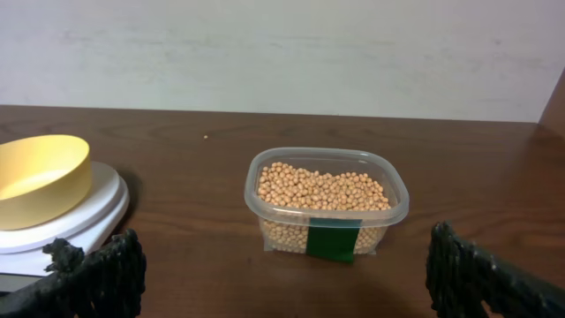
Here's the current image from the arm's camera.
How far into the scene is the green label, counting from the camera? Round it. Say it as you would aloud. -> twenty-seven centimetres
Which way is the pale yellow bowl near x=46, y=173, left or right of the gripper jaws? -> left
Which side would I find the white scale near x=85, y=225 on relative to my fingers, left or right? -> left
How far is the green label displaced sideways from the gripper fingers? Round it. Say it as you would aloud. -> five centimetres right
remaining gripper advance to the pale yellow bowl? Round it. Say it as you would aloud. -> twenty-two centimetres
